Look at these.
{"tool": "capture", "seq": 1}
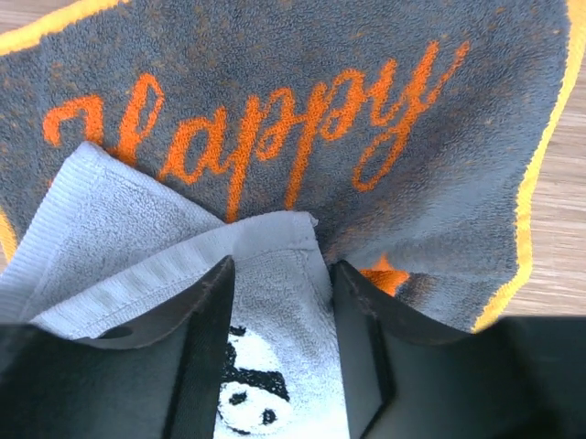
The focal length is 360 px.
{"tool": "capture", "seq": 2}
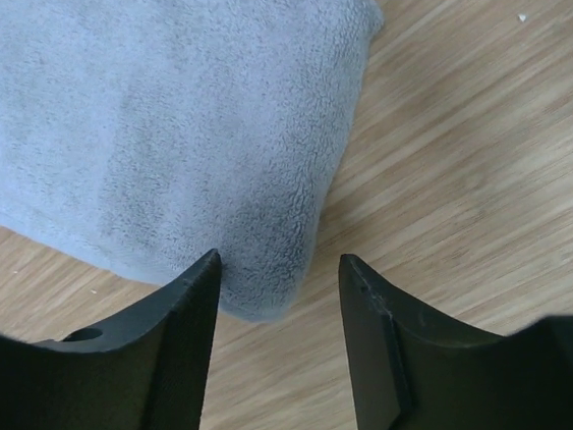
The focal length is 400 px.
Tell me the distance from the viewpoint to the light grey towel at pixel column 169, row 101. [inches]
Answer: ~6.1 in.
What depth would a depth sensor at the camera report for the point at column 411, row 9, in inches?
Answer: ~5.6 in.
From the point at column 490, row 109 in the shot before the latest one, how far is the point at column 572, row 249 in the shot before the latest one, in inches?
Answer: ~3.2 in.
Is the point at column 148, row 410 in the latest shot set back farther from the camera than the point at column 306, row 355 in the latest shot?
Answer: No.
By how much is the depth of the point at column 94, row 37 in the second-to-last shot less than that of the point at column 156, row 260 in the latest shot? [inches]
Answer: 1.1 in.
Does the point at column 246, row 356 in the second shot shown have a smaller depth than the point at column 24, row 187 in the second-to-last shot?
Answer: No.
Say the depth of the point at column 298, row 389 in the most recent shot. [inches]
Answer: ~7.0 in.
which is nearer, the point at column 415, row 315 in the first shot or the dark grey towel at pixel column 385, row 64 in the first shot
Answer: The point at column 415, row 315 in the first shot.
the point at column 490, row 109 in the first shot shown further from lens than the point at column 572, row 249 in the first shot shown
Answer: No.
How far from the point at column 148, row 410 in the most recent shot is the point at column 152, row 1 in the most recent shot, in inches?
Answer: ~5.5 in.
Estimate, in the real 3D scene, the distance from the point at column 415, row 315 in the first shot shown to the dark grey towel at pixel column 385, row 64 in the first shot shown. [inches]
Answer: ~3.6 in.
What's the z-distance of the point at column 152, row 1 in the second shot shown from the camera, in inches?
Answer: ~5.8 in.
